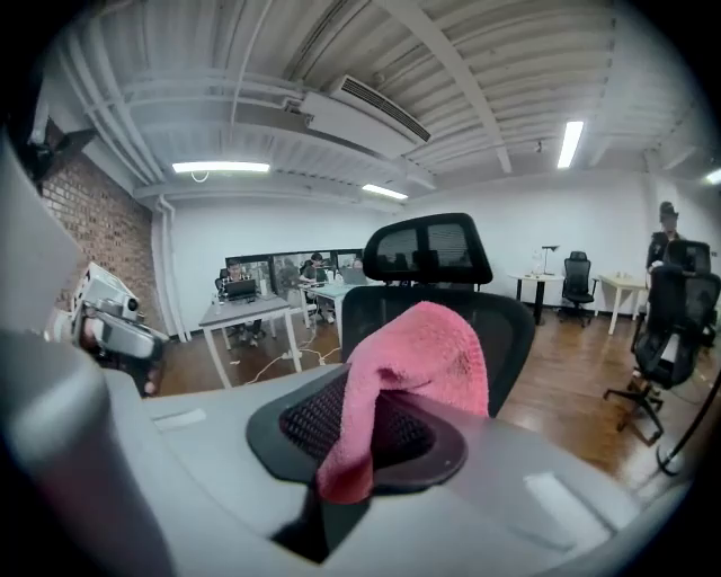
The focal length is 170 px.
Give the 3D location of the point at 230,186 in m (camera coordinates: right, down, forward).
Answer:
(-2.199, -1.632, 2.209)

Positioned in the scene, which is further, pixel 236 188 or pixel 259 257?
pixel 259 257

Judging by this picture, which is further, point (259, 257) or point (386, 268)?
point (259, 257)

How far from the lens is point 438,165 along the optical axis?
290.1 cm

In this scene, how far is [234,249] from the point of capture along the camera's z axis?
9.241ft

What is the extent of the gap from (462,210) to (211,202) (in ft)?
16.732

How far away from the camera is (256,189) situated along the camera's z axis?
2489 millimetres

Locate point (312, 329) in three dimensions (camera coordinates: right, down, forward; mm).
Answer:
(-812, 773, 2730)

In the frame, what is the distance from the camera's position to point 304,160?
262.3 centimetres

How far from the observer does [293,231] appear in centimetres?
350.8

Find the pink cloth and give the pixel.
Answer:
[412,361]

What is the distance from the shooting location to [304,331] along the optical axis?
2.634m

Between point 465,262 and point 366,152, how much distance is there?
265.6 centimetres

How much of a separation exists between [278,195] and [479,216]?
3.997m

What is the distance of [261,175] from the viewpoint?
99.20 inches

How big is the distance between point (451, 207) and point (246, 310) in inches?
164.37

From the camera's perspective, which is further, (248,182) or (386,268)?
(248,182)

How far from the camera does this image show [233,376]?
4.794ft
